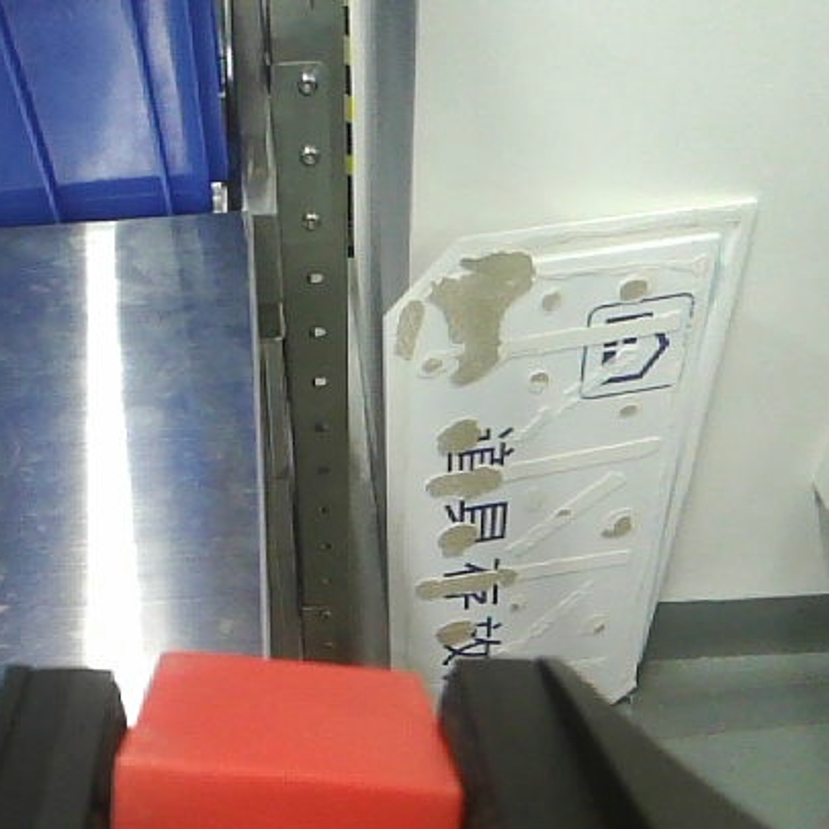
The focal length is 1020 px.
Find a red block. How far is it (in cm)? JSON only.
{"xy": [285, 780], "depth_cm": 9.6}
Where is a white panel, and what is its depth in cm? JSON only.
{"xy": [559, 451], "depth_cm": 94.9}
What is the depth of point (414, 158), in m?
0.80
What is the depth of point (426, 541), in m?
1.00
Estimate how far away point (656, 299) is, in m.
0.86
